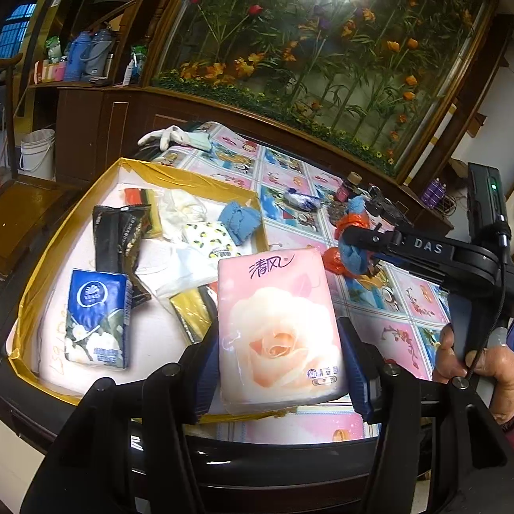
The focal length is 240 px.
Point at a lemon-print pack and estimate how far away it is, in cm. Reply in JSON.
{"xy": [210, 237], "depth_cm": 27.2}
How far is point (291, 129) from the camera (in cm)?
126.4
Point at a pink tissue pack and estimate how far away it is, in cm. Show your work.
Position in the image: (277, 316)
Opposite edges: (219, 336), (336, 322)
Span in the image = sqrt((336 - 219)^2 + (336 - 322)^2) = 118 px
Physical span: about 5.1 cm
Distance from the camera = focal length * physical span / span in the image = 240 * 5.1 / 118 = 10.4 cm
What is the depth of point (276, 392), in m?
0.088
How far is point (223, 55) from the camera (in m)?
0.995
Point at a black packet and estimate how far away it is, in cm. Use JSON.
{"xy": [119, 245], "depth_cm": 19.4}
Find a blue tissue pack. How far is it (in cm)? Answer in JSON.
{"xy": [95, 316], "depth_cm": 13.8}
